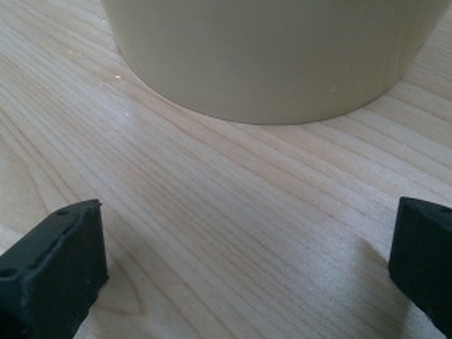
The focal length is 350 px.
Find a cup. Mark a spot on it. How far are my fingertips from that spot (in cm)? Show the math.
Where the fingertips would meet: pixel (243, 216), depth: about 11.2 cm
Cup: pixel (256, 60), depth: about 10.0 cm
Ahead = object depth - fingertip depth = 10.0 - 11.2 = -1.2 cm
Right of the fingertips: about 0.3 cm
Down from the fingertips: about -4.6 cm
Straight-line distance = sqrt(ahead^2 + right^2 + down^2) = sqrt((-1.2)^2 + 0.3^2 + (-4.6)^2) = 4.8 cm
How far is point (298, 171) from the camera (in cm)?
11.6
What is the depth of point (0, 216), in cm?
10.9
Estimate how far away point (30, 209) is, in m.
0.110
